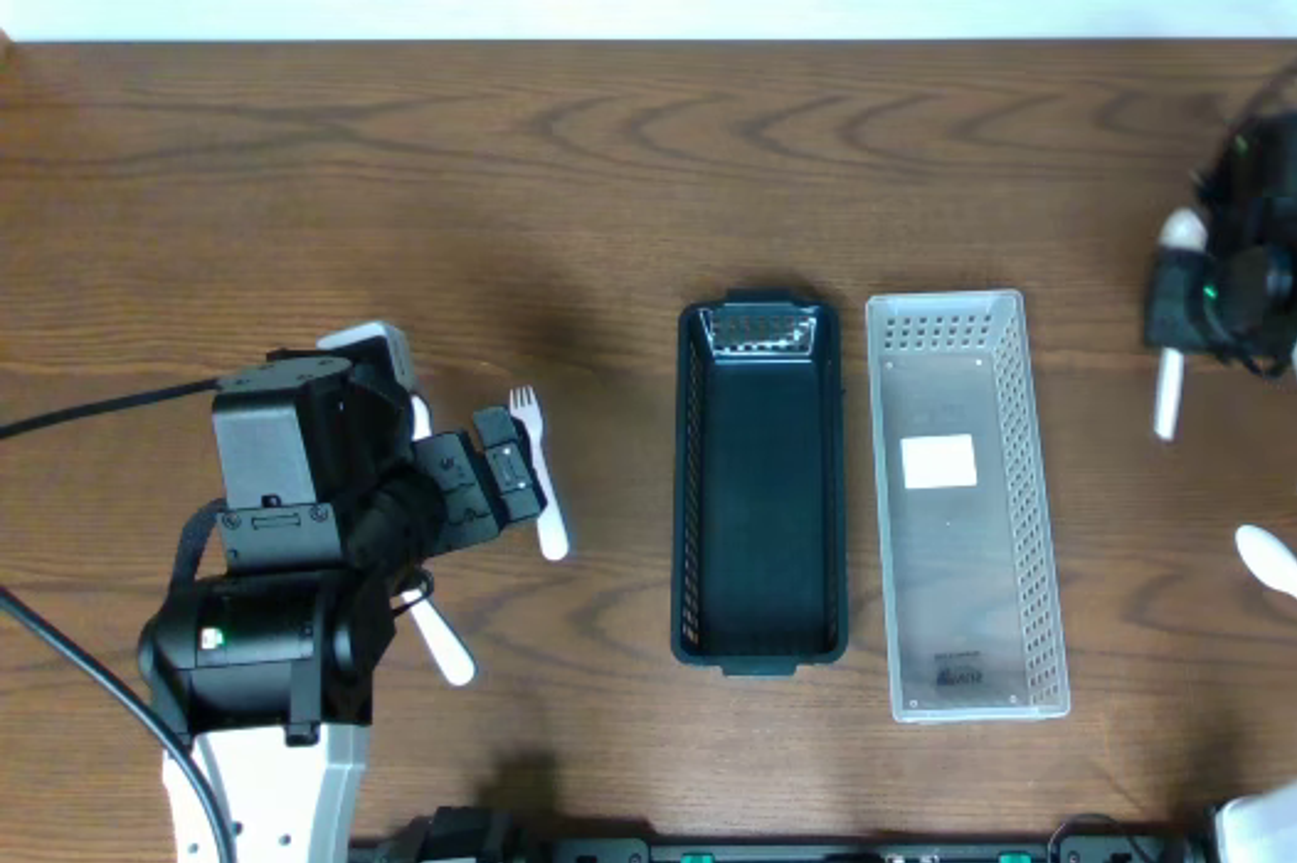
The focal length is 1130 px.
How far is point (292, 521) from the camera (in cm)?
48.2
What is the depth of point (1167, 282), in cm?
73.3
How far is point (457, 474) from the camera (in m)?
0.604
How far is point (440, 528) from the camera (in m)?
0.601
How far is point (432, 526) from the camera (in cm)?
58.8
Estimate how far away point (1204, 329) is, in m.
0.716
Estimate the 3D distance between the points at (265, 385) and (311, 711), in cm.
14.4
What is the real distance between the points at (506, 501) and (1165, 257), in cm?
44.2
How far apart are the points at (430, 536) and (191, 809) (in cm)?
19.1
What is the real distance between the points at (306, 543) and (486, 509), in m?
0.132
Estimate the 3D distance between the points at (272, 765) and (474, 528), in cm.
20.5
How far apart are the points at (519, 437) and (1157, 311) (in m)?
0.413
